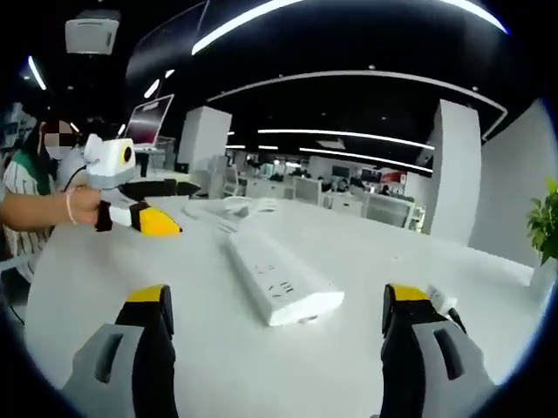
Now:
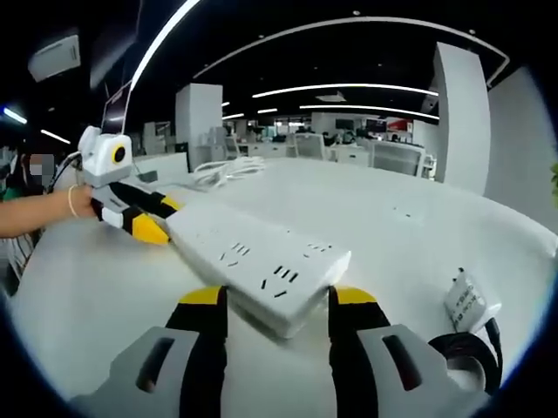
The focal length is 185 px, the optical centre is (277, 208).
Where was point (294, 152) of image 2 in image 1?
[291, 194]
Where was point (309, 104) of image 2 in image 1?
[308, 148]
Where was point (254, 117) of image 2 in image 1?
[254, 152]
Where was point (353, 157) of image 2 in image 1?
[346, 205]
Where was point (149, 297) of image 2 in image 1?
[235, 298]
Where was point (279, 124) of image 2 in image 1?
[277, 162]
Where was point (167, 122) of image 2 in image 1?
[172, 138]
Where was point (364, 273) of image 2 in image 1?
[370, 289]
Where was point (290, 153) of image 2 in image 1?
[288, 194]
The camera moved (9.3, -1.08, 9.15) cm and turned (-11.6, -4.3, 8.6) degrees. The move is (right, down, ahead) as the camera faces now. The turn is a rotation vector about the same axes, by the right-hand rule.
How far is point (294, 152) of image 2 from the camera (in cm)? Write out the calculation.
Same point in image 1: (291, 194)
Lens distortion: small
Without the rotation = (291, 194) rotated by (11.6, 4.3, -8.6) degrees = (301, 152)
Disparity in x = 301 - 294 = 7 px, too small to triangulate
Estimated depth: about 254.0 cm
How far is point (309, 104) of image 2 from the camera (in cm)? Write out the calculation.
Same point in image 1: (308, 148)
Lens distortion: too large to triangulate
Estimated depth: about 460.7 cm
